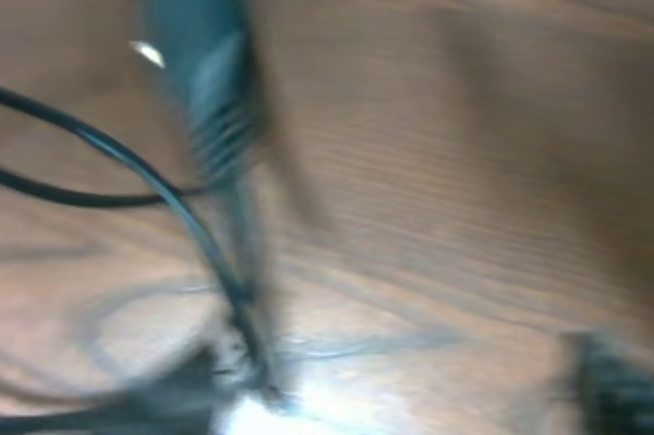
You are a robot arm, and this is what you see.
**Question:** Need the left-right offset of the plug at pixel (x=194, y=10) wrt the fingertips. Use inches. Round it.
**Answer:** Left 4 in

